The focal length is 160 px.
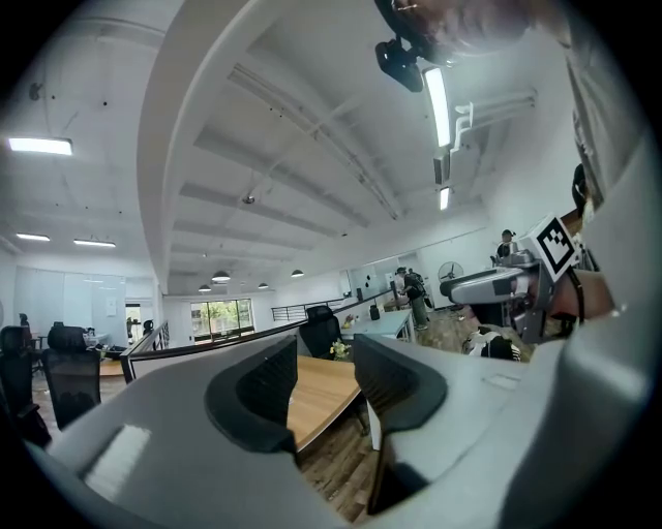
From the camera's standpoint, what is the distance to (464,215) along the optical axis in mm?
4151

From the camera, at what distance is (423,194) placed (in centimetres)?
417.4

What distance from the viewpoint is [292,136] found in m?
2.090

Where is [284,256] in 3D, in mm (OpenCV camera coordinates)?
(-2049, -263, 7266)

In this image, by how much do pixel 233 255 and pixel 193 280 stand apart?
7.480 ft

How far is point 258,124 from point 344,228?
5016 mm

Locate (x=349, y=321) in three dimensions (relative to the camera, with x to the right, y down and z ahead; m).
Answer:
(0.309, 0.879, 2.197)

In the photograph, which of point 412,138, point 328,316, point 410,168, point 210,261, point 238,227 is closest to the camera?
point 328,316

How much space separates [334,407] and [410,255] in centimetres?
565.8

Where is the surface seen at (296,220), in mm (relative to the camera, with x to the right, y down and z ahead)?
(-1035, -1366, 4947)

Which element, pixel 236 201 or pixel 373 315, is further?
pixel 236 201

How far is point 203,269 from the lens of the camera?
19.175 feet

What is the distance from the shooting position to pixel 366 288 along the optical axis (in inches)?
240.50

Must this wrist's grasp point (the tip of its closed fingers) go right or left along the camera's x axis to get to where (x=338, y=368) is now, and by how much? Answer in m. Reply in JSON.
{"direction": "right", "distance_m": 0.063}

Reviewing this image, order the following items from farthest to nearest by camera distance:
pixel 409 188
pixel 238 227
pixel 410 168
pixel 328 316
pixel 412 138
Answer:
pixel 238 227 → pixel 409 188 → pixel 410 168 → pixel 412 138 → pixel 328 316

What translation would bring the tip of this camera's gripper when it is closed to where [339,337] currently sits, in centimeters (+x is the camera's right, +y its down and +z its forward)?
(12.3, 78.7, 152.9)

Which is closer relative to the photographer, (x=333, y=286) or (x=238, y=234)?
(x=238, y=234)

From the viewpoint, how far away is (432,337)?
2587 millimetres

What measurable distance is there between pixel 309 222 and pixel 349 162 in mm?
3061

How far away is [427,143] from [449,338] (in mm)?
3767

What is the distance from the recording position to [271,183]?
10.081ft

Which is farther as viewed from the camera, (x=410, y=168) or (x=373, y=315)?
(x=410, y=168)

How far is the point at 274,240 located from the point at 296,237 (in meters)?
0.887

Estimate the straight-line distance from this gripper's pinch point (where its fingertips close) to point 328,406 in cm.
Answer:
72.8

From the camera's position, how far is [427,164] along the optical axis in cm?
290.8

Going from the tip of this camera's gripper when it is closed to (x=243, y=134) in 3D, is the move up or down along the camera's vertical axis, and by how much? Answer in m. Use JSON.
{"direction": "up", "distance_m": 2.020}

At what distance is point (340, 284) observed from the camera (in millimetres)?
6084
